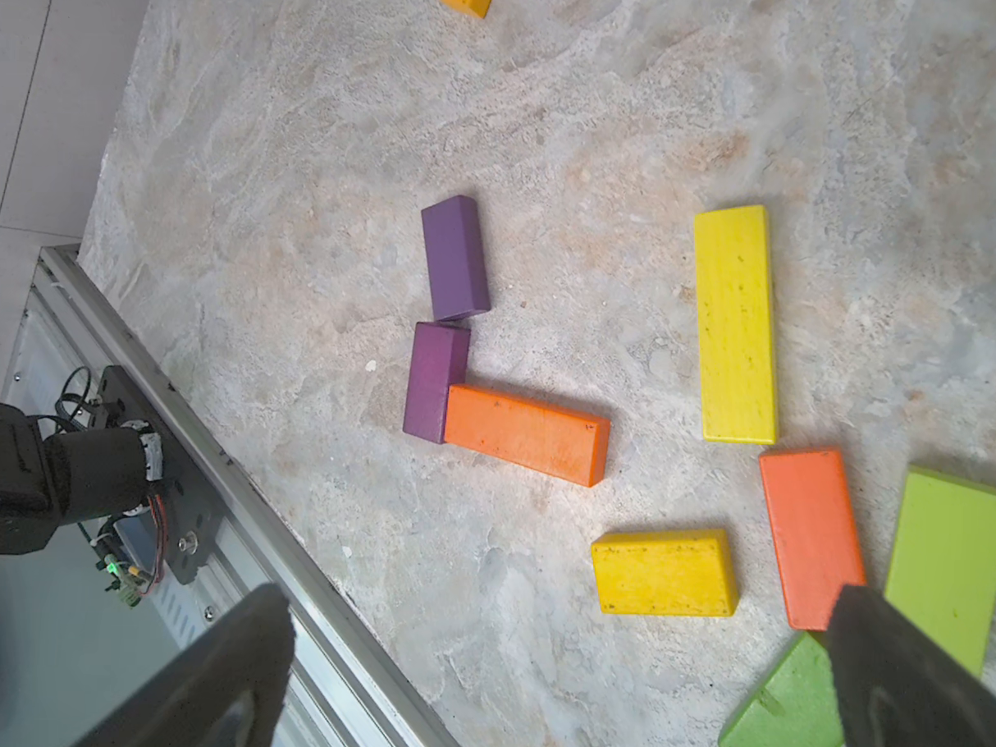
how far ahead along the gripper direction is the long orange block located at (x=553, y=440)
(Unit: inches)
Around 5.8 inches to go.
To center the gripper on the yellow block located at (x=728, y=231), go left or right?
Looks like right.
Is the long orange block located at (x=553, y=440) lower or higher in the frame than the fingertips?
In the frame, the long orange block located at (x=553, y=440) appears higher than the fingertips.
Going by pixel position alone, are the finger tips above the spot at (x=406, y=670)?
Yes.
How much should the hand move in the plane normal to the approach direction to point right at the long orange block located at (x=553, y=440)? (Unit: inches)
Move 0.2 inches to the left and 3.6 inches down.
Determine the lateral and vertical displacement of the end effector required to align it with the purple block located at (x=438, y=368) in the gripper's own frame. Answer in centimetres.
The in-plane displacement from the gripper axis to the purple block located at (x=438, y=368) amounts to 7.0 centimetres to the left and 8.4 centimetres down.
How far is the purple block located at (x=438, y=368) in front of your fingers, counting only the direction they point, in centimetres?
Something like 19.5 centimetres.
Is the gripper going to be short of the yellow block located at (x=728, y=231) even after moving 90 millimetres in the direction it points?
yes
